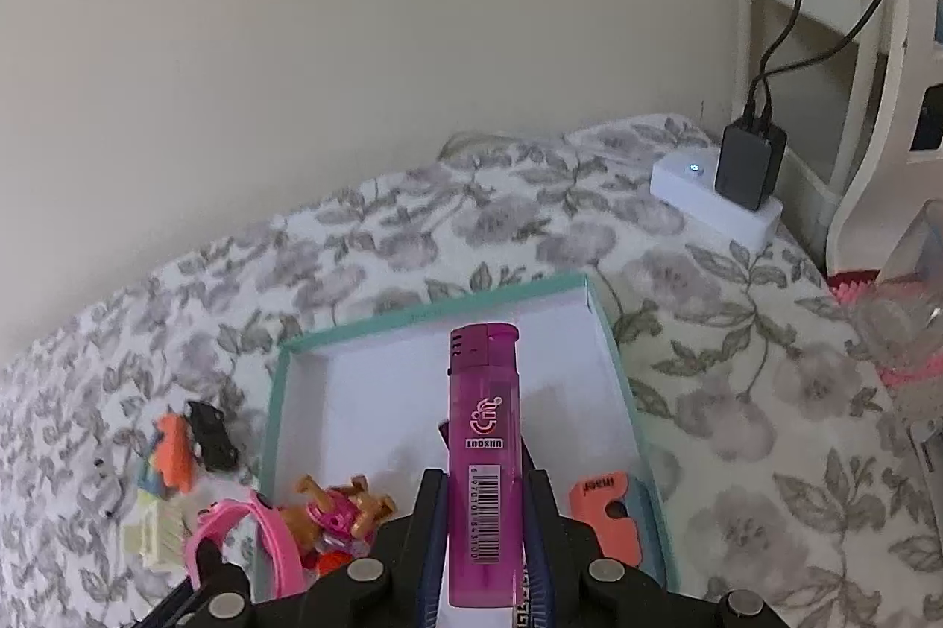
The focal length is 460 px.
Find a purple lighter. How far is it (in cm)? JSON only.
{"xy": [484, 456], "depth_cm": 12.4}
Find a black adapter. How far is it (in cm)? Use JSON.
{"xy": [733, 189], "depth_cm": 30.2}
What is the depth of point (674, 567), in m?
0.192
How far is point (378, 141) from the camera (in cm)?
47.0
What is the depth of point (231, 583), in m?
0.140
